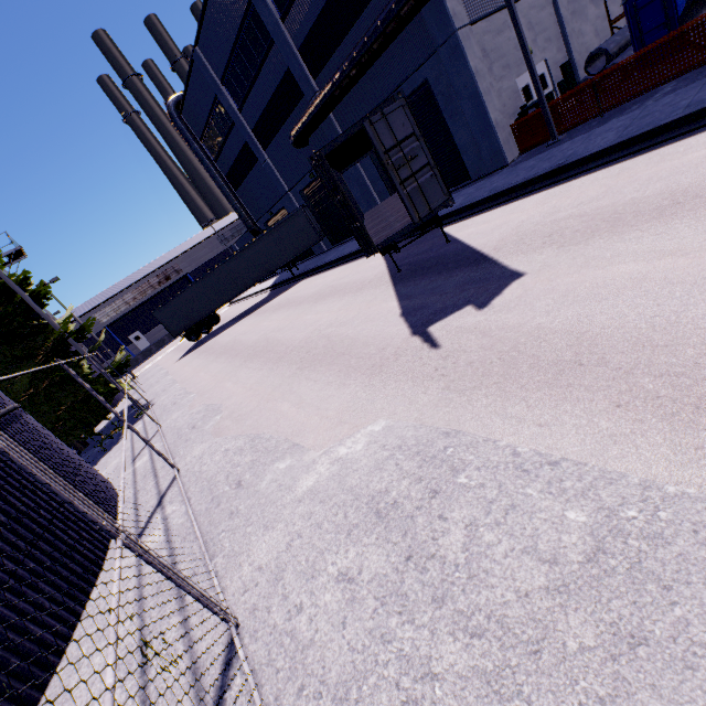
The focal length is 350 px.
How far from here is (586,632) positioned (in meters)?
2.03

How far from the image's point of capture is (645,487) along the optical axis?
99.8 inches

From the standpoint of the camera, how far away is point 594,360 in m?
3.80

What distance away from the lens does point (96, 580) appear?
570 centimetres

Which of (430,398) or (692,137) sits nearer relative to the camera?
(430,398)

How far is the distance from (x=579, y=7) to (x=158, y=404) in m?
28.0

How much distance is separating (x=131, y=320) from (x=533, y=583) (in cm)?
5712

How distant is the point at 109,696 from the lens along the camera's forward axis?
62.4 inches

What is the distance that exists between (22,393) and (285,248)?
51.5 feet

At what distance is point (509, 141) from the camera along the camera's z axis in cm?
1452

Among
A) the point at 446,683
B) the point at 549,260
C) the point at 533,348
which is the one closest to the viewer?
the point at 446,683

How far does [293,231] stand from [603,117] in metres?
16.8

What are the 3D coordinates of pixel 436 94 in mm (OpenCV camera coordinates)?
(3502, -10878, 14844)

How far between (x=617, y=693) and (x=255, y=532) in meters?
3.74

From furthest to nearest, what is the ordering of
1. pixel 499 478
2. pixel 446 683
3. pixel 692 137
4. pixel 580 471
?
pixel 692 137 → pixel 499 478 → pixel 580 471 → pixel 446 683

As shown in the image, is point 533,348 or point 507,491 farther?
point 533,348

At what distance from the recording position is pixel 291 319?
14.6 metres

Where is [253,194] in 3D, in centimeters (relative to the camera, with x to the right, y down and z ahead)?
(-854, -1354, 3020)

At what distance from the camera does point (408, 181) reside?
7.23m

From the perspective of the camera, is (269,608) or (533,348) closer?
(269,608)

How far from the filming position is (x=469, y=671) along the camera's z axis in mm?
2180

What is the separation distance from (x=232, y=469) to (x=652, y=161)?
1016cm

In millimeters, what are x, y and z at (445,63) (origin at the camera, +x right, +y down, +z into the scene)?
(3568, -11215, 13672)
